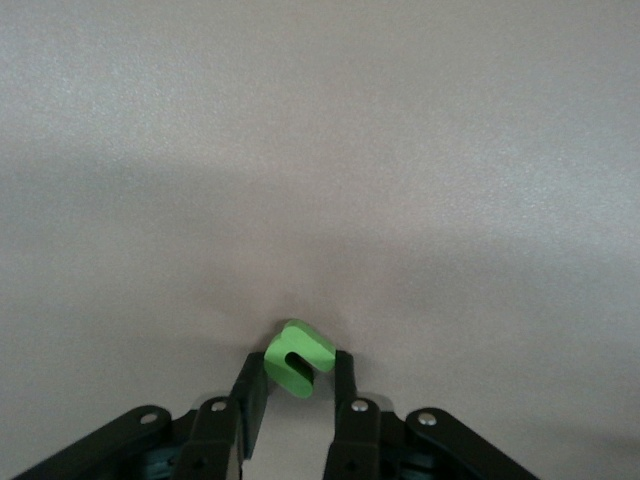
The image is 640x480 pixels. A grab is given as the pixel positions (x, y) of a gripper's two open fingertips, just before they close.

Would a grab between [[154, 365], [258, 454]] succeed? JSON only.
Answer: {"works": false, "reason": "misses"}

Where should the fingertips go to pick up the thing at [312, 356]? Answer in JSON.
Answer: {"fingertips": [[250, 318], [344, 388]]}

